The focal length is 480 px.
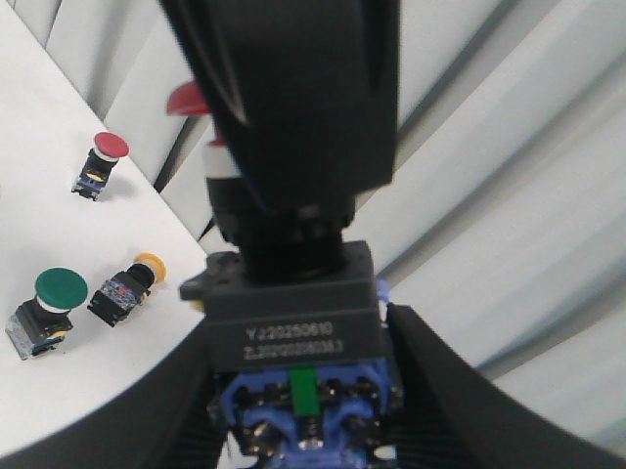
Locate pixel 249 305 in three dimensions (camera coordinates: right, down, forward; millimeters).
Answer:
(-11, 15, 89)

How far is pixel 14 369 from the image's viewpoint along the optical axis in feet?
1.295

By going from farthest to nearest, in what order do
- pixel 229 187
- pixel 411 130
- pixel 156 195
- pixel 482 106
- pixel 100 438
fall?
pixel 156 195, pixel 411 130, pixel 482 106, pixel 229 187, pixel 100 438

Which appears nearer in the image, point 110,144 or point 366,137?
point 366,137

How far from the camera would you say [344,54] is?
2.66 inches

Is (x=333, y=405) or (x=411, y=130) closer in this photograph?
(x=333, y=405)

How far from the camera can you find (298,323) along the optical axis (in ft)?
0.294

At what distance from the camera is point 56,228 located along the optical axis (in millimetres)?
518

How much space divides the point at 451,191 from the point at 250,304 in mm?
403

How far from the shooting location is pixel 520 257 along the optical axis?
41.9cm

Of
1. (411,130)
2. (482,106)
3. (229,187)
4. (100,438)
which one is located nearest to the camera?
(100,438)

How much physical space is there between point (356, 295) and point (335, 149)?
0.029m

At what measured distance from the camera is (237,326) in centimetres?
9.0

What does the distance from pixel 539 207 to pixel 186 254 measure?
0.412m

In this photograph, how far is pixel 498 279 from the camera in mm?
433

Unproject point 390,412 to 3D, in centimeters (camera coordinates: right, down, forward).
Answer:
(1.6, 3.8, 9.6)

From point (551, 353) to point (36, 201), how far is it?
0.539 meters

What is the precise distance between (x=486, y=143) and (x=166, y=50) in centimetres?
40.4

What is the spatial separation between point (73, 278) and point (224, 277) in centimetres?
35.0

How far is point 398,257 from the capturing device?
0.510m

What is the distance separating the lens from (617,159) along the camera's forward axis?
379 millimetres

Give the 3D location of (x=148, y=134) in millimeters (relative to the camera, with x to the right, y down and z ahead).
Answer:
(-220, -121, 657)

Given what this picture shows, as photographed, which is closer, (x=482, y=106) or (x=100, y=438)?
(x=100, y=438)
